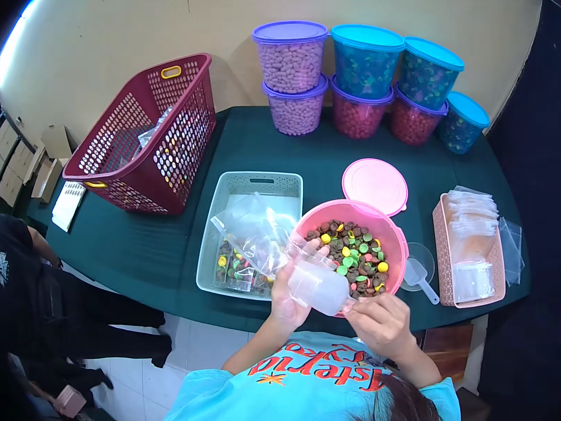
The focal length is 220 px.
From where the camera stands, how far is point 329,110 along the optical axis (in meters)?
0.70

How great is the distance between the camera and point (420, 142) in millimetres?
627

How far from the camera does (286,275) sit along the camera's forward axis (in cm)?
24.4

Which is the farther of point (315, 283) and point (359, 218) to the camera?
point (359, 218)

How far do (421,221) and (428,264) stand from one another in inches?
5.02

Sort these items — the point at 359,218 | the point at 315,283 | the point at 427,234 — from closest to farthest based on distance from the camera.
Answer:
1. the point at 315,283
2. the point at 359,218
3. the point at 427,234

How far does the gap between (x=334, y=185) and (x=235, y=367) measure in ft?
1.70

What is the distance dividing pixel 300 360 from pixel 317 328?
0.20m

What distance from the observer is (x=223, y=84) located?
0.75m

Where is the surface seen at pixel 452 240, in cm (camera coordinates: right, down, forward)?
(43.1, 8.1, 41.3)

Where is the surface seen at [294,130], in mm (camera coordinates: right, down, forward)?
(44, -269, 687)

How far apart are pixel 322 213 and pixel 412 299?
33.5 cm

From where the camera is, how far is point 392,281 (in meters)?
0.35

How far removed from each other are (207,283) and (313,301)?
1.069 ft

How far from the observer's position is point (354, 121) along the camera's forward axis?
24.03 inches

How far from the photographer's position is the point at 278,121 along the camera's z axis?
2.219 ft

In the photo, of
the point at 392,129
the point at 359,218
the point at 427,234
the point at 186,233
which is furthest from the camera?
the point at 392,129

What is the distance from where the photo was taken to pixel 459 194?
0.43 m

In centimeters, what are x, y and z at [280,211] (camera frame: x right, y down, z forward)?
(0.0, 0.2, 60.3)

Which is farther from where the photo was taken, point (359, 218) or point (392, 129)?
point (392, 129)

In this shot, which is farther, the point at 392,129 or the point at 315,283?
the point at 392,129

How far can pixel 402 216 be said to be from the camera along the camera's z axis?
53.7cm

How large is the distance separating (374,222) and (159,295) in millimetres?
601
